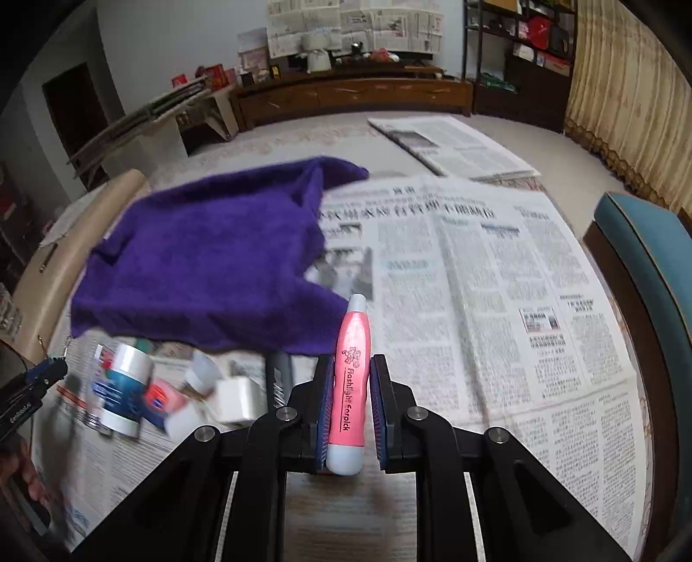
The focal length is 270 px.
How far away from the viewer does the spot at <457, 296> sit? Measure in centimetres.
Estimated at 19.9 centimetres.
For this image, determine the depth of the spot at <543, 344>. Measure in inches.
Close to 6.5 inches.
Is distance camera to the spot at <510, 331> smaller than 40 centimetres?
yes
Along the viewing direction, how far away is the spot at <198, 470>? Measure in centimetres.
Depth: 4.7 centimetres.
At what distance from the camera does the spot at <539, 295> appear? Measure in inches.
That's 7.6 inches.
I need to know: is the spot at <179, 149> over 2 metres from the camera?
no
